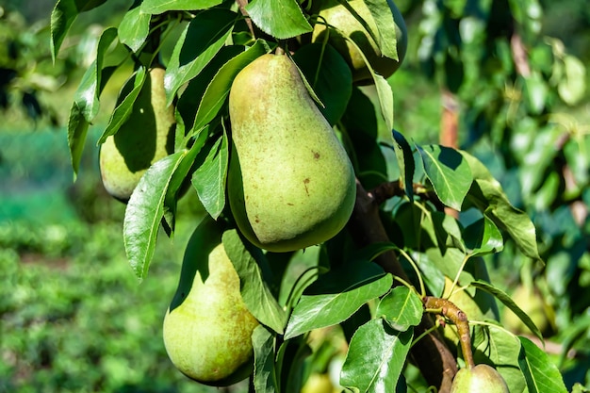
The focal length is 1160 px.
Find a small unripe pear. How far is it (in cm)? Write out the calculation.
Pixel: (210, 315)
Edge pixels: (203, 224), (214, 384)
Span in the image = √((214 - 203)² + (384 - 224)²) = 160 px
Physical span ≈ 10.1 cm
Distance = focal length × physical span / span in the image = 1160 × 10.1 / 160 = 73.2 cm
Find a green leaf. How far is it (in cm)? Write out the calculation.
Pixel: (147, 213)
Edge pixels: (133, 270), (164, 157)
Span in the image = √((164 - 133)² + (270 - 157)²) = 117 px
Physical span ≈ 6.8 cm
Distance = focal length × physical span / span in the image = 1160 × 6.8 / 117 = 67.4 cm
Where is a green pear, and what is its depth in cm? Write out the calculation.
Pixel: (285, 161)
Edge pixels: (262, 56), (303, 246)
Span in the image = √((303 - 262)² + (246 - 56)²) = 194 px
Physical span ≈ 10.8 cm
Distance = focal length × physical span / span in the image = 1160 × 10.8 / 194 = 64.6 cm
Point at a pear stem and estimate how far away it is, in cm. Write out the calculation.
Pixel: (456, 320)
Edge pixels: (433, 296), (474, 366)
Span in the image = √((474 - 433)² + (366 - 296)²) = 81 px
Physical span ≈ 4.6 cm
Distance = focal length × physical span / span in the image = 1160 × 4.6 / 81 = 65.9 cm
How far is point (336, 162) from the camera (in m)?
0.647
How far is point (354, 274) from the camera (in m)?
0.698
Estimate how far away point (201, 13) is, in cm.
68.6
